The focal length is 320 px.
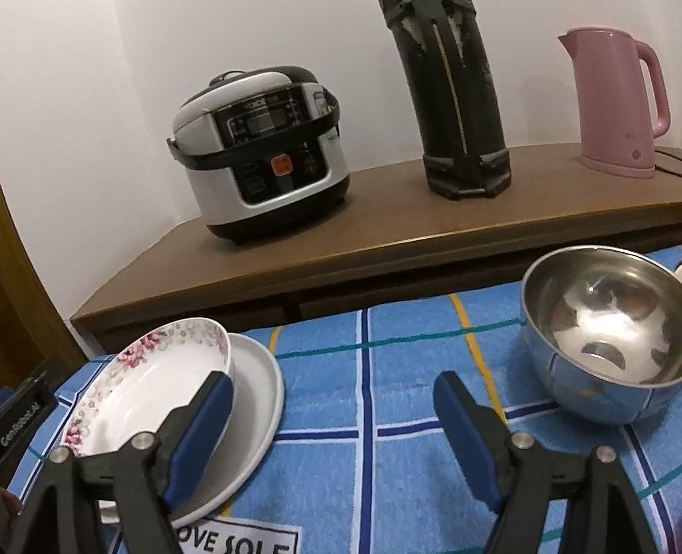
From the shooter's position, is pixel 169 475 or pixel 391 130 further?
pixel 391 130

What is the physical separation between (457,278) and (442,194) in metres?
0.124

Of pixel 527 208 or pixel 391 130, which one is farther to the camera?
pixel 391 130

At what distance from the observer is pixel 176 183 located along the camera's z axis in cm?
66.6

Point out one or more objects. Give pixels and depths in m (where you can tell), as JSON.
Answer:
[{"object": "rice cooker", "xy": [262, 155], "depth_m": 0.320}, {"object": "steel bowl", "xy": [611, 337]}, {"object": "black thermos", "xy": [450, 77], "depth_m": 0.262}, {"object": "floral plate", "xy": [153, 379], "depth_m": 0.239}, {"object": "white plate", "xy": [257, 395], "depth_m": 0.217}, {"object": "brown cabinet", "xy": [392, 228], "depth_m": 0.313}]

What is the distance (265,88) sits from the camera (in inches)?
11.62

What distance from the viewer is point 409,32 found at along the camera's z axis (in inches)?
10.79

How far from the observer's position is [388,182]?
486mm

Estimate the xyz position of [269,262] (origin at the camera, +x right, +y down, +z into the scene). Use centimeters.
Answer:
(-7.2, -1.5, 31.7)

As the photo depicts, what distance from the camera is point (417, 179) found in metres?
0.466

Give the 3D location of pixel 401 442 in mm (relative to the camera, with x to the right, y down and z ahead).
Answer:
(35, 92, 160)

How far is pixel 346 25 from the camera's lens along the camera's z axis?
0.491 meters

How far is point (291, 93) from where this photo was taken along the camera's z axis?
1.029ft

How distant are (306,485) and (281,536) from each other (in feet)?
0.111

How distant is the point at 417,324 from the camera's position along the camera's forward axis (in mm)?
243

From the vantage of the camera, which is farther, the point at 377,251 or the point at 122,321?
the point at 122,321

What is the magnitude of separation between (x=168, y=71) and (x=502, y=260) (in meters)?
0.752

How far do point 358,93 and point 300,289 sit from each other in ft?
1.507
